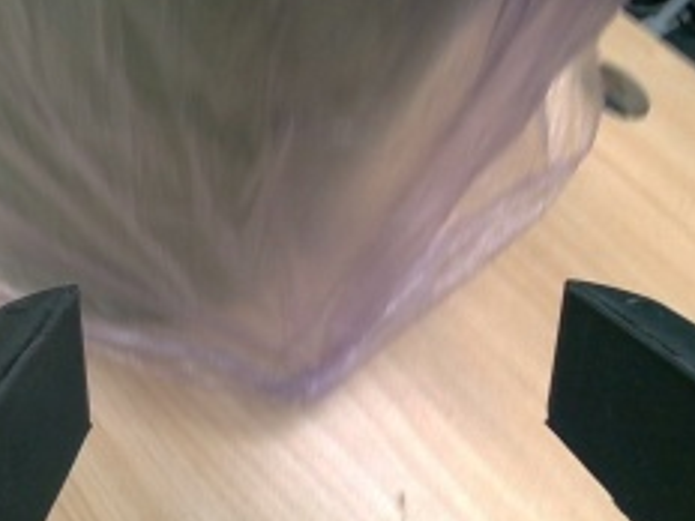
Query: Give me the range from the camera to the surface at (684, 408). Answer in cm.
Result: approx. 7.6 centimetres
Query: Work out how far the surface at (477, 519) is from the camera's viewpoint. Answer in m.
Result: approx. 0.233 metres
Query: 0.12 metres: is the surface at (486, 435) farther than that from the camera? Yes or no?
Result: yes
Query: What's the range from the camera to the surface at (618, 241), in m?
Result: approx. 0.340 metres
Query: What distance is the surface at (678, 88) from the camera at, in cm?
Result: approx. 44.3 centimetres
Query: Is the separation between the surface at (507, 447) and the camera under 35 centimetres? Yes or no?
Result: yes
